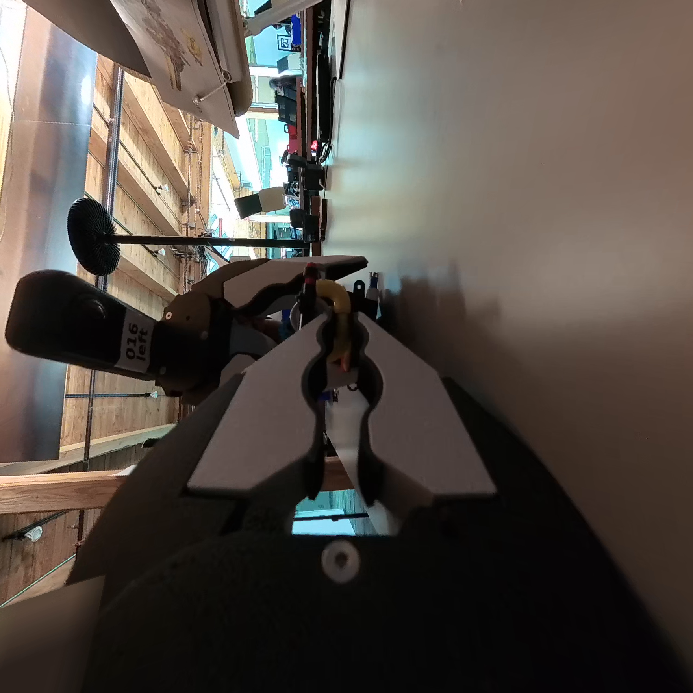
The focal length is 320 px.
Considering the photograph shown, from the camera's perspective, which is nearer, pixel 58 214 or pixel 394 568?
pixel 394 568

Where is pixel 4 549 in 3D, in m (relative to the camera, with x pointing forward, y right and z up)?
(2.827, -3.048, -1.802)

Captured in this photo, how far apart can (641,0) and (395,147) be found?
0.478ft

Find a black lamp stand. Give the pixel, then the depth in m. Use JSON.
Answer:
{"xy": [92, 242], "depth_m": 1.683}

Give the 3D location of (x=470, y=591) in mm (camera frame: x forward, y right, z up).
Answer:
(47, 18, -36)

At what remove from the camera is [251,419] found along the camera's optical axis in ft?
0.261

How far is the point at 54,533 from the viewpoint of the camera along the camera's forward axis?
334.0 centimetres

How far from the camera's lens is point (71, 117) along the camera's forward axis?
2.433 metres

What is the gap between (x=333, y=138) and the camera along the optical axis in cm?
54.1

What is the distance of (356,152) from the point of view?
312 millimetres

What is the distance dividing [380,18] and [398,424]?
270mm

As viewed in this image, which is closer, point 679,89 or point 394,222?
point 679,89

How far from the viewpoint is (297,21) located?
3.592 metres

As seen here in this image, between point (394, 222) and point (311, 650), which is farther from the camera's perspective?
point (394, 222)

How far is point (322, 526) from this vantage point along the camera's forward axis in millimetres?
4450

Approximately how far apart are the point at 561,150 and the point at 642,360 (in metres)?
0.045

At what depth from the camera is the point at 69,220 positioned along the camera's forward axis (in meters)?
1.536

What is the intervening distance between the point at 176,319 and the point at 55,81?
3.702 meters
